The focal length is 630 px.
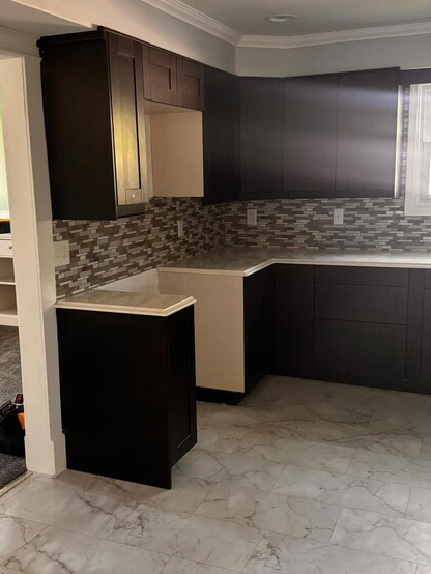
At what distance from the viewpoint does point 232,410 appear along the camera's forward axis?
400cm

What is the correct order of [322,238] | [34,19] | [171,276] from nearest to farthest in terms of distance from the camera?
[34,19]
[171,276]
[322,238]

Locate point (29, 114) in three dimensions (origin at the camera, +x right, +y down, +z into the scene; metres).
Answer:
(-0.86, -0.80, 2.87)

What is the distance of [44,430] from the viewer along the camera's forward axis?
10.3 ft

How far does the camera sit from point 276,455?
11.1ft

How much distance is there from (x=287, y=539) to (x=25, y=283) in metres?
1.68

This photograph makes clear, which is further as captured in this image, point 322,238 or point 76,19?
point 322,238

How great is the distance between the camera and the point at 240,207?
200 inches

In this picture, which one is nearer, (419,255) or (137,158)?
(137,158)

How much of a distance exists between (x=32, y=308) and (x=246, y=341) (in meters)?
1.48

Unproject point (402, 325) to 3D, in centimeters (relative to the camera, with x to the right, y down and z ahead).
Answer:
(123, 26, 417)

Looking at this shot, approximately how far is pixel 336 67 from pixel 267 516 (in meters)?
3.16

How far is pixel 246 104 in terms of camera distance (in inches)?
180

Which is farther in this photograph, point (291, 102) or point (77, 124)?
point (291, 102)

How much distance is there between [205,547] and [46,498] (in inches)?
34.1

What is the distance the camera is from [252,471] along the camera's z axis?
3.18m

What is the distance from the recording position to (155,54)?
10.8 ft

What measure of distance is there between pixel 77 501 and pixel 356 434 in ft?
5.37

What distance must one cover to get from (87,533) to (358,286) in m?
2.41

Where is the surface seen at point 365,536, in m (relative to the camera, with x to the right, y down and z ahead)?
(0.63, 1.04, 2.64)

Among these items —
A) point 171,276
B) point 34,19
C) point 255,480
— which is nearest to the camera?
point 34,19

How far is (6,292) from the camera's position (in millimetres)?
6388

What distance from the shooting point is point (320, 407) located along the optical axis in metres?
4.04
